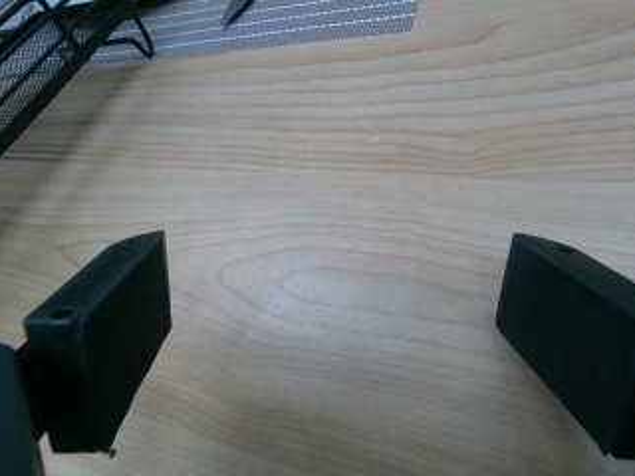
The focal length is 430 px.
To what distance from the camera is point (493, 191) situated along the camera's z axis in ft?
0.437

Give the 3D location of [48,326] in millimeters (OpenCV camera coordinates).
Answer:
(-40, 13, 62)

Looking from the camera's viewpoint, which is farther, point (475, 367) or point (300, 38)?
point (300, 38)

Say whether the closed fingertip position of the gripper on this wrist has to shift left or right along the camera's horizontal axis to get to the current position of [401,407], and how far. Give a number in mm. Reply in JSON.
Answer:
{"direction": "right", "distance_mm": 18}

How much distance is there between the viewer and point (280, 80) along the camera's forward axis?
0.196 meters

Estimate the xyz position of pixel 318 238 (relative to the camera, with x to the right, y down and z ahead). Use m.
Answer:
(0.000, 0.000, 0.139)

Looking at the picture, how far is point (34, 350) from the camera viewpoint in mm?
63

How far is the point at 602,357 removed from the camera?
67 millimetres

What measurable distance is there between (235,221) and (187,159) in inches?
1.84

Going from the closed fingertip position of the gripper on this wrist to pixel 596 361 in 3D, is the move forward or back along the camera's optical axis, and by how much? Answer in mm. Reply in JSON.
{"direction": "back", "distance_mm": 45}

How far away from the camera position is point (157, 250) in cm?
9.2

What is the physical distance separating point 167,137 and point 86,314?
14.6 centimetres

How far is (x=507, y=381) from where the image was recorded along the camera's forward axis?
0.103 m

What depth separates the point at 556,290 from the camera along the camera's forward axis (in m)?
0.076

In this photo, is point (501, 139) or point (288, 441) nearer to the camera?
point (288, 441)

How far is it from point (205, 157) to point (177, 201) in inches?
0.93

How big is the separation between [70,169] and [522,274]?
0.201m

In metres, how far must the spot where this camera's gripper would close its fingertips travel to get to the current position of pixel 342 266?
0.020

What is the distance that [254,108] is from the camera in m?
0.189

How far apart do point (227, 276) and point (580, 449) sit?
0.334ft

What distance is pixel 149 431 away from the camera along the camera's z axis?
0.382 feet

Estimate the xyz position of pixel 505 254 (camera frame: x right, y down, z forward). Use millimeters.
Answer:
(51, 5, 122)

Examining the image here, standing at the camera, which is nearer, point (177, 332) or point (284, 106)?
point (177, 332)

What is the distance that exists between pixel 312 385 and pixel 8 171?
0.203 metres

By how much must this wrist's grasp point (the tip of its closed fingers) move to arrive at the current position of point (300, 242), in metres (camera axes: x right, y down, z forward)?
(-0.007, -0.005, 0.028)

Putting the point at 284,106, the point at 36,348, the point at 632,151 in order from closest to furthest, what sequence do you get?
the point at 36,348
the point at 632,151
the point at 284,106

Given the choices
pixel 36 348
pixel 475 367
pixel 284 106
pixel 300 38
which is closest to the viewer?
pixel 36 348
